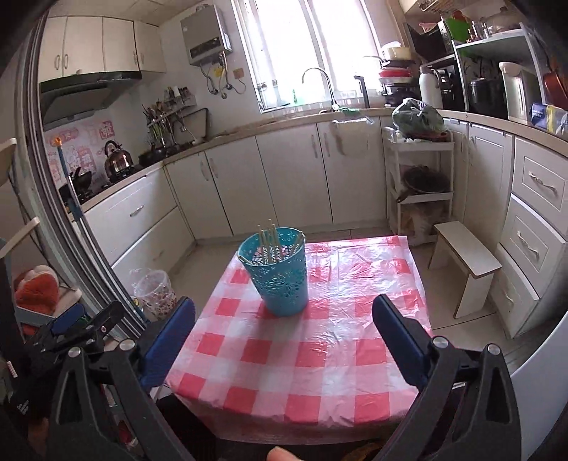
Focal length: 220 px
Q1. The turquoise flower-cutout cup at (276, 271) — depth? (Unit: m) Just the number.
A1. 0.379

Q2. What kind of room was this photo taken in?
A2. It was taken in a kitchen.

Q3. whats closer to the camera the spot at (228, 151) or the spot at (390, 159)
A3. spot at (390, 159)

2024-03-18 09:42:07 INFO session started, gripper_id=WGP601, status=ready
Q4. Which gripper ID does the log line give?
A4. The log line gives the gripper ID as WGP601.

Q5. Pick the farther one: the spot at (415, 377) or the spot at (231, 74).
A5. spot at (231, 74)

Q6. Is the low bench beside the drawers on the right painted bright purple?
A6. No, the low bench beside the drawers is white or off-white, not purple.

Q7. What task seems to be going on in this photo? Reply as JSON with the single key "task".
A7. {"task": "handling the turquoise container of thin sticks or utensils"}

